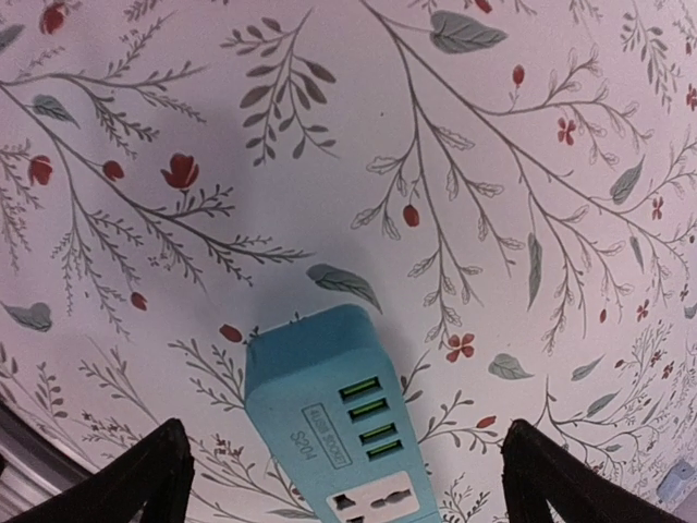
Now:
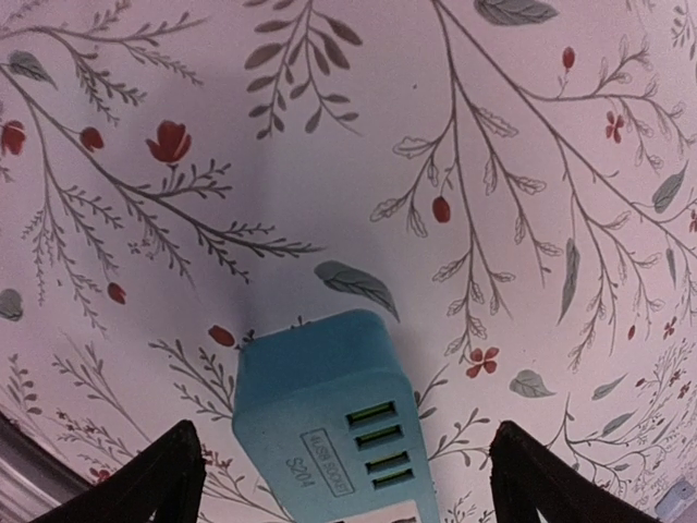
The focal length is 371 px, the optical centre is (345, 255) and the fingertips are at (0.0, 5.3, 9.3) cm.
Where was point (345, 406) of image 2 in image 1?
[338, 383]
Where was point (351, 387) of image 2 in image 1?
[341, 366]
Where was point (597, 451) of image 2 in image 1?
[585, 432]
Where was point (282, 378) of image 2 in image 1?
[284, 362]
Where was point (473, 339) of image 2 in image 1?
[449, 326]
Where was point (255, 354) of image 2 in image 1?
[260, 347]
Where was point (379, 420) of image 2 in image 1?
[368, 394]
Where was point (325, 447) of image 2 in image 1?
[323, 420]
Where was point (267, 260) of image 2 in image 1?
[267, 266]
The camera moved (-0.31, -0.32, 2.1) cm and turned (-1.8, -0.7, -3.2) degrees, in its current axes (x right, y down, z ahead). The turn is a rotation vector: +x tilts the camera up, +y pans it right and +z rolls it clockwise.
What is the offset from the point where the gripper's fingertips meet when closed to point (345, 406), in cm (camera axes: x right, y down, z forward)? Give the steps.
Match in image 1: (338, 383)
Lens distortion: too large to triangulate
Estimated depth ~ 8.9 cm
Right of the camera ~ 0.0 cm
Down from the camera ~ 3.8 cm
From the fingertips = (right, down, depth) - fingertips = (0.0, 3.8, 8.9) - (0.0, 5.3, 9.3) = (0.0, -1.5, -0.4) cm
Between the fingers? maybe
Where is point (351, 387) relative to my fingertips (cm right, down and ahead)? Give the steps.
Match in image 1: (341, 366)
Lens distortion: small
Corrected for the turn = (341, 366) rotated by (1.8, 0.7, 3.2) degrees = (340, 353)
Disparity in y = 353 - 387 = -34 px
Pixels from centre = 353 - 255 = 98 px
Depth = (focal length * move down - pixels from centre * move ahead) / disparity = (371 * (-0.32) - 98 * 2.1) / (-34) = (-118.72 - 205.8) / (-34) = -324.52 / (-34) = 9.5 cm
Right of the camera = (x - centre x) * depth / focal length = (351 - 345) * 9.5 / 371 = 0.2 cm
Down from the camera = (y - centre y) * depth / focal length = (387 - 255) * 9.5 / 371 = 3.4 cm
From the fingertips = (right, down, depth) - fingertips = (0.2, 3.4, 9.5) - (0.0, 5.3, 9.3) = (0.2, -1.9, 0.2) cm
Between the fingers? maybe
